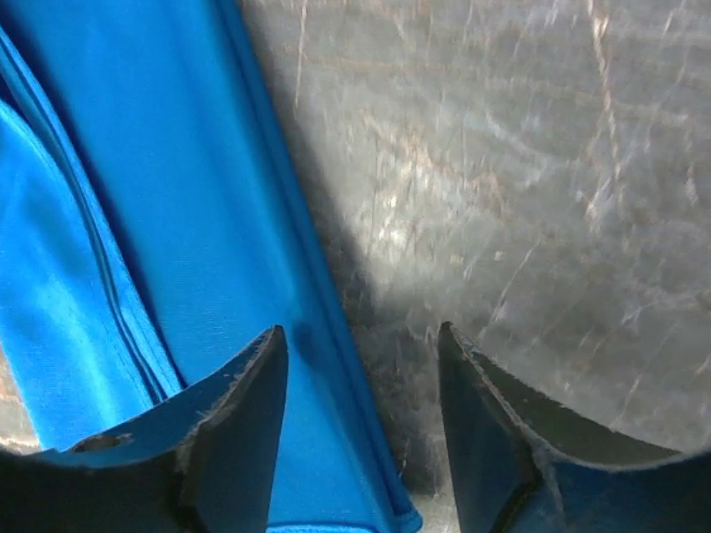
What's the straight-line gap from fingertip to the blue napkin at (67, 93)? Roughly is fine. Answer: 15 centimeters
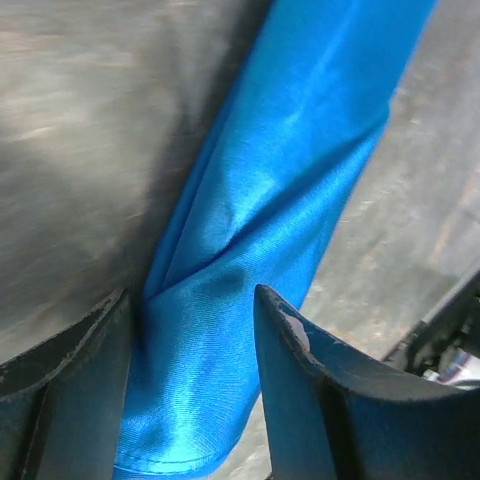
What's the straight-line gap from fingertip to the cloth at (293, 137)? Roughly is fine. Answer: 7 centimeters
